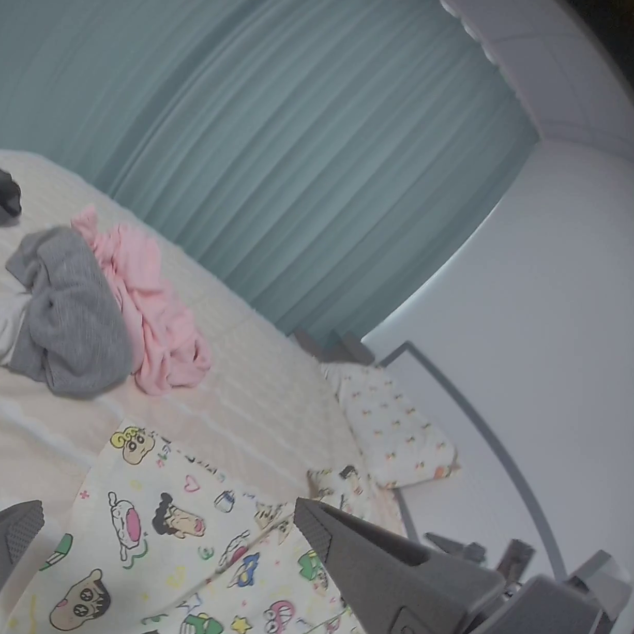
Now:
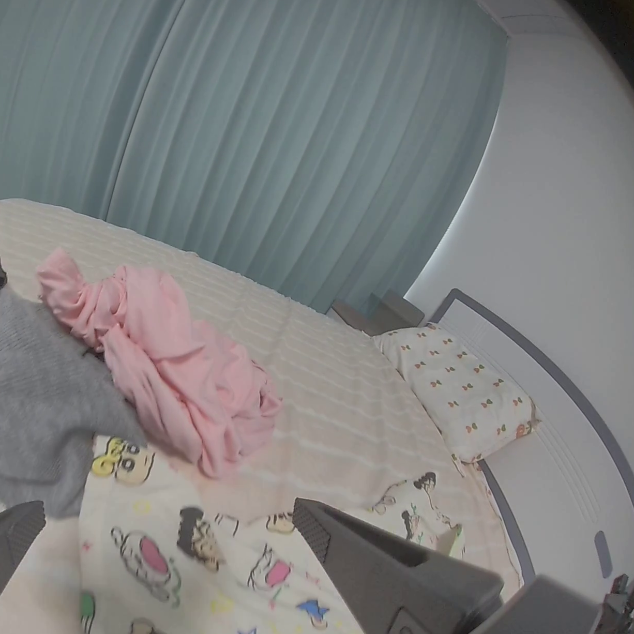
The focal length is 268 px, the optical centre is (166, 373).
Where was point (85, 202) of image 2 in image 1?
[98, 177]
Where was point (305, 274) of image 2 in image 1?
[278, 295]
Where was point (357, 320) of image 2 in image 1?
[312, 348]
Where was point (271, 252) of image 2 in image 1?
[251, 268]
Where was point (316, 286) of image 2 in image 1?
[284, 309]
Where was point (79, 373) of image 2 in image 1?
[70, 265]
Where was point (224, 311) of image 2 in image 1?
[190, 296]
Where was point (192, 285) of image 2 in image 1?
[170, 270]
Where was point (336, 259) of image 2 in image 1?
[308, 290]
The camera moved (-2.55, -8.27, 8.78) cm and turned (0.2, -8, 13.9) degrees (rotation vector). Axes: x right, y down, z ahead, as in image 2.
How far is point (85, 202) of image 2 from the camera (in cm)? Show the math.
In image 1: (98, 177)
Lens distortion: too large to triangulate
Estimated depth ≈ 114.7 cm
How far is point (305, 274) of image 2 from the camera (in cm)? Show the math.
In image 1: (278, 295)
Lens distortion: too large to triangulate
Estimated depth ≈ 126.8 cm
